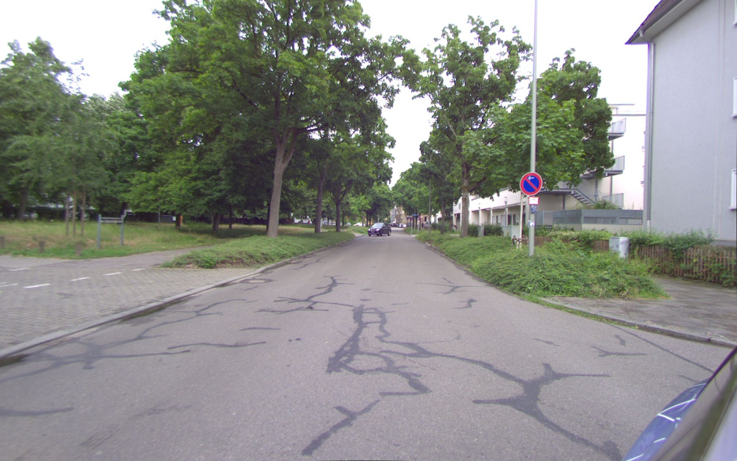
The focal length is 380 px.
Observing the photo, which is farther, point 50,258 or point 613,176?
point 613,176

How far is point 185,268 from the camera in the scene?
1125 cm

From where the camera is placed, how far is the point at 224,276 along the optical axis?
10.3m

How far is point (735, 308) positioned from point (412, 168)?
55.5m

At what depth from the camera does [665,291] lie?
813 cm

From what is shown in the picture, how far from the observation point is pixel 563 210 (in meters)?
27.2

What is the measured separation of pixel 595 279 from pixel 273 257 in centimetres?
1023

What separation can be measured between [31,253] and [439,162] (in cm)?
2914

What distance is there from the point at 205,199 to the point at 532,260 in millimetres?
18259

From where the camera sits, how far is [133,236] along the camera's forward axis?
19000 mm

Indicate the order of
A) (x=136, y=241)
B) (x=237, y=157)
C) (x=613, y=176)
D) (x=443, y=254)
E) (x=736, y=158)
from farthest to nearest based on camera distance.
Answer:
(x=613, y=176) > (x=237, y=157) > (x=443, y=254) > (x=136, y=241) > (x=736, y=158)

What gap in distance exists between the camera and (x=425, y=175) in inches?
1332

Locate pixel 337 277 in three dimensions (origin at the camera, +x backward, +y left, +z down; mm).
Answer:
(-10385, 693, 1343)

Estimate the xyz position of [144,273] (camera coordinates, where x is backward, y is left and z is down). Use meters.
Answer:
(-9.99, 5.75, 1.20)

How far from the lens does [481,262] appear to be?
13303 mm

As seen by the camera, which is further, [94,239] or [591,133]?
[591,133]

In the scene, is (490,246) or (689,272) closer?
(689,272)

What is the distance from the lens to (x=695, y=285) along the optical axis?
9388 millimetres

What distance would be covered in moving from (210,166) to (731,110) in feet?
78.9

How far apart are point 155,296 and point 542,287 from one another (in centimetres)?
815

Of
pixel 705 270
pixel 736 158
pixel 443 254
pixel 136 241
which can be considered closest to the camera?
pixel 705 270

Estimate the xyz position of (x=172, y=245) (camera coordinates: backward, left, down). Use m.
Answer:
(-17.35, 8.69, 0.85)

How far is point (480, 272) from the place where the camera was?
39.3 feet
